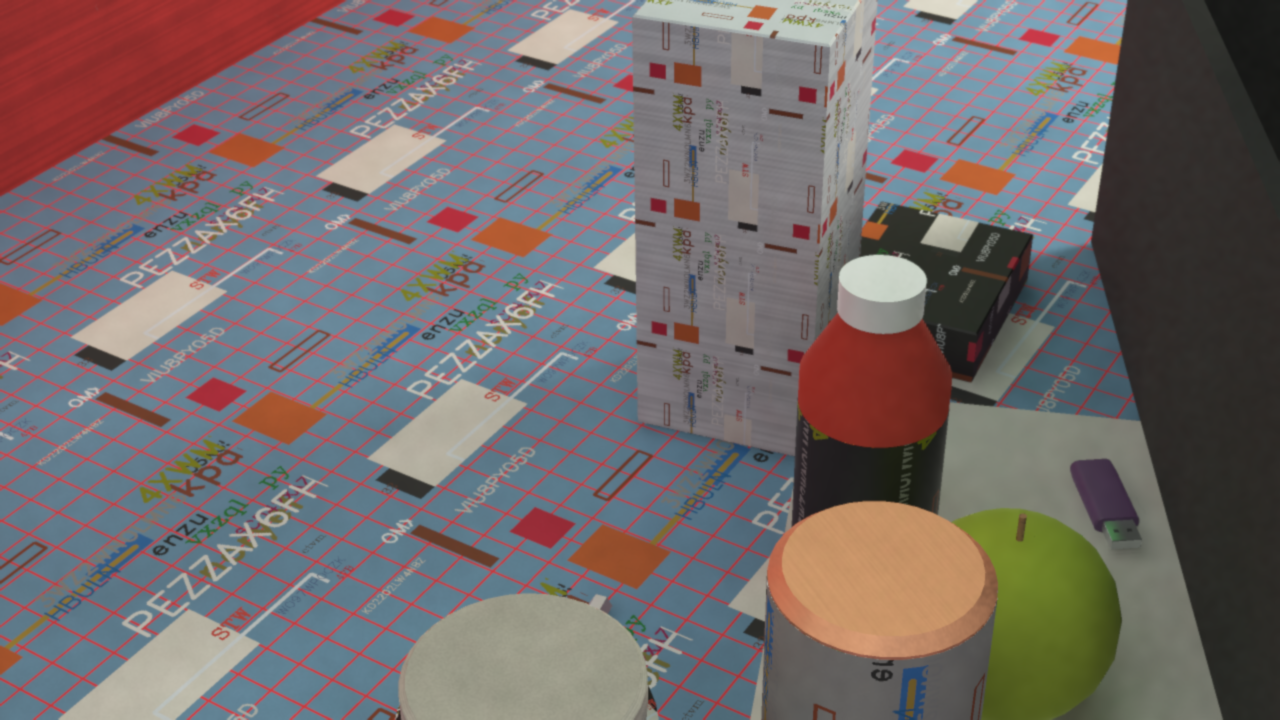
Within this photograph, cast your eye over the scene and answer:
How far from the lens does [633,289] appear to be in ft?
2.88

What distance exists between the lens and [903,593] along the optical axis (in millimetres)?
522

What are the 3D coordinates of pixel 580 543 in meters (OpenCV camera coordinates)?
(-0.023, 0.072, 0.729)

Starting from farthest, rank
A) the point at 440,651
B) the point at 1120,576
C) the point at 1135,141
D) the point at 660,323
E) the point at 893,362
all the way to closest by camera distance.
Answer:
the point at 1135,141
the point at 660,323
the point at 1120,576
the point at 893,362
the point at 440,651

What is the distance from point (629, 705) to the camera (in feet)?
1.68

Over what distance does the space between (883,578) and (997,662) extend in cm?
9.9

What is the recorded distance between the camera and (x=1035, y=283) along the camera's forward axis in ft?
2.88

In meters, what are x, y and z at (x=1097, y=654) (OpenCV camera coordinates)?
(0.151, 0.097, 0.614)

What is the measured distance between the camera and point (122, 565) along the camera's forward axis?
0.72 m

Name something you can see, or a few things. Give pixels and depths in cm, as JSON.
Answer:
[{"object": "plug", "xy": [1107, 502], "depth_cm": 73.2}]

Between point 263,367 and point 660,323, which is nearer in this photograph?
point 660,323

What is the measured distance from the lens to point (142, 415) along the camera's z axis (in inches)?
31.52

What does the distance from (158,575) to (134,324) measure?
18.0 cm

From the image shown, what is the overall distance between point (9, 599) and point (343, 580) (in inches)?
4.97

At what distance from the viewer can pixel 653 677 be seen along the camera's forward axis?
669mm

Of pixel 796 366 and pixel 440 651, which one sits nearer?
pixel 440 651

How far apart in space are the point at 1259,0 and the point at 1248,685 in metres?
0.34

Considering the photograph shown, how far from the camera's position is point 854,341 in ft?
2.10
